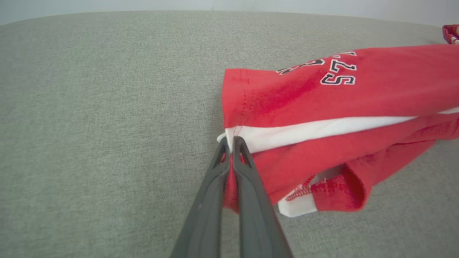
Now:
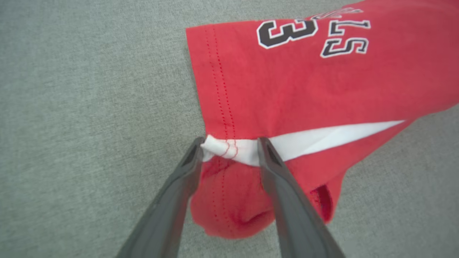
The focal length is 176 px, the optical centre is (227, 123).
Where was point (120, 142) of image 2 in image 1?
[182, 143]
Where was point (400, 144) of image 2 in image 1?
[418, 174]
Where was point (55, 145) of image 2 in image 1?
[132, 139]
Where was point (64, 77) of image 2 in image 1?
[145, 93]
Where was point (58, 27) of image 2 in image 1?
[143, 61]
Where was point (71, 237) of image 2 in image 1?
[131, 215]
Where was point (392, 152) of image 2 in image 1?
[412, 180]
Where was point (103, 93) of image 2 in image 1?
[173, 107]
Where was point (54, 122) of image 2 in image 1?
[133, 123]
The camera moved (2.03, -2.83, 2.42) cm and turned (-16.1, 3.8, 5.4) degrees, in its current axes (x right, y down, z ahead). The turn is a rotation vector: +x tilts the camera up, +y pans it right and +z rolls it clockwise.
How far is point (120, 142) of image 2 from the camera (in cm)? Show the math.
Match in image 1: (182, 143)
Lens distortion: small
With the camera's turn undone = (182, 143) rotated by (16.1, -3.8, -5.4) degrees = (169, 98)
Shift in x = 169 - 120 = 49 px
Pixels from centre = 169 - 227 = -58 px
Depth = (focal length * move right - pixels from centre * move ahead) / shift = (176 * 2.03 - (-58) * 2.42) / 49 = (357.28 - (-140.36)) / 49 = 497.64 / 49 = 10.2 cm
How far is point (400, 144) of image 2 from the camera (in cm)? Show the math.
Match in image 1: (418, 174)
Lens distortion: too large to triangulate
Estimated depth ~ 12.4 cm
